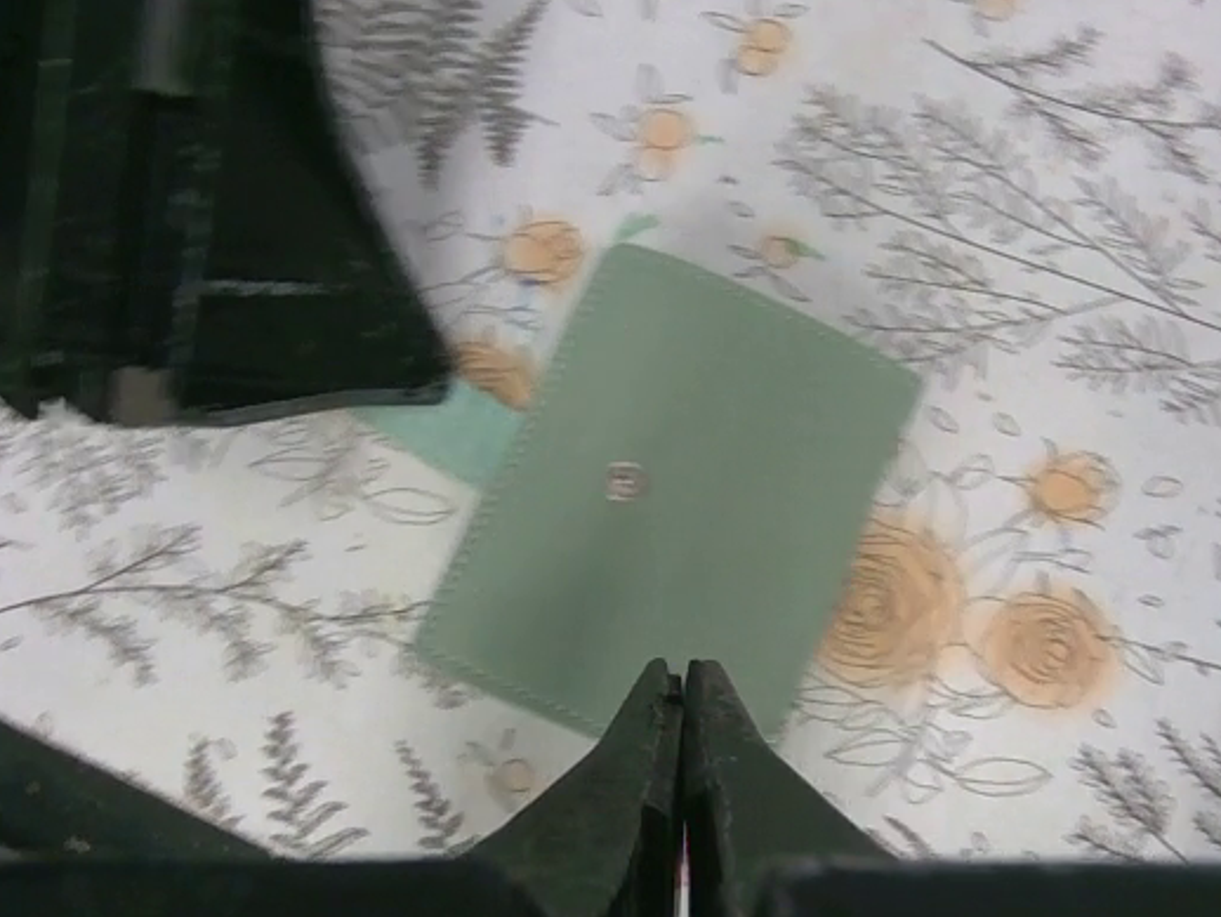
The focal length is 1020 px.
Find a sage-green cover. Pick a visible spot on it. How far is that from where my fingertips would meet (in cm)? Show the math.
Where the fingertips would meet: pixel (685, 686), depth ≈ 14.9 cm
Sage-green cover: pixel (705, 385), depth ≈ 22.9 cm
Ahead = object depth − fingertip depth = 22.9 − 14.9 = 8.0 cm
Right of the fingertips ≈ 0.4 cm
Down from the fingertips ≈ -5.8 cm
Total distance = √(ahead² + right² + down²) = √(8.0² + 0.4² + (-5.8)²) = 9.9 cm
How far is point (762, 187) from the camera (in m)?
0.25
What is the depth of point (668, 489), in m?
0.23
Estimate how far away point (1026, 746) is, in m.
0.23
